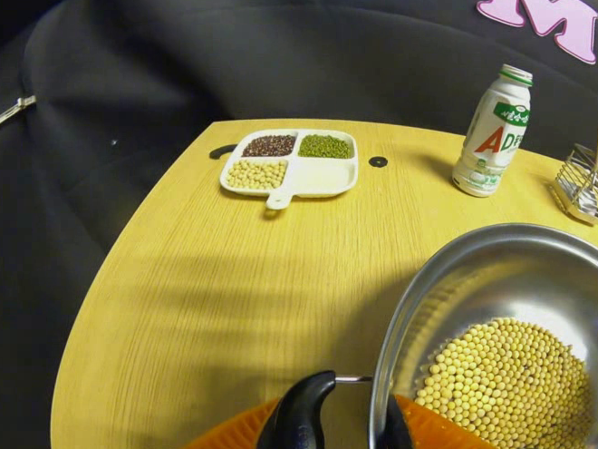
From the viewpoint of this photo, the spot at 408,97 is 20 inches away.
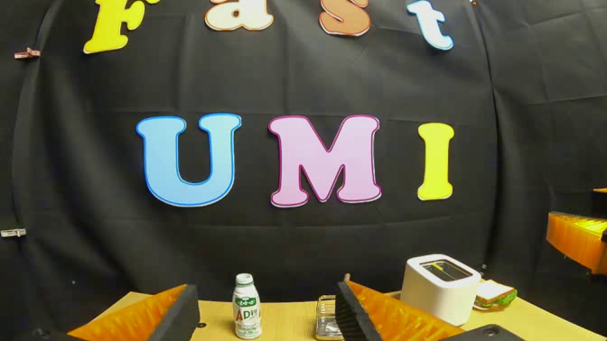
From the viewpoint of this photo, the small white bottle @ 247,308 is 22 inches away.
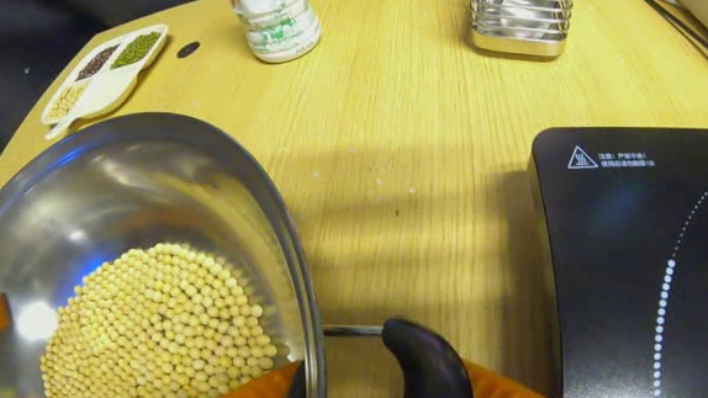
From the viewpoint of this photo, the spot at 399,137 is 10 inches away.
